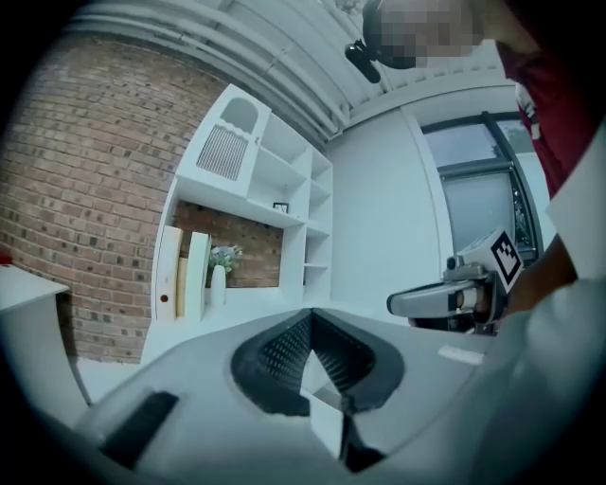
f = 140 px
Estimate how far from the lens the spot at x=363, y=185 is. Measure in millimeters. ~1291 millimeters
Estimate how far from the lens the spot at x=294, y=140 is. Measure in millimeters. ~941 millimeters
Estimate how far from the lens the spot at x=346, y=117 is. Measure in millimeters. ~1258 millimeters
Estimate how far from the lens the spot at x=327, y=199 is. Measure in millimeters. ~1163 millimeters
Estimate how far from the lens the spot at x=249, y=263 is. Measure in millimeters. ~911 millimeters
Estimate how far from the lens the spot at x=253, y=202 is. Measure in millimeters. ~637 millimeters
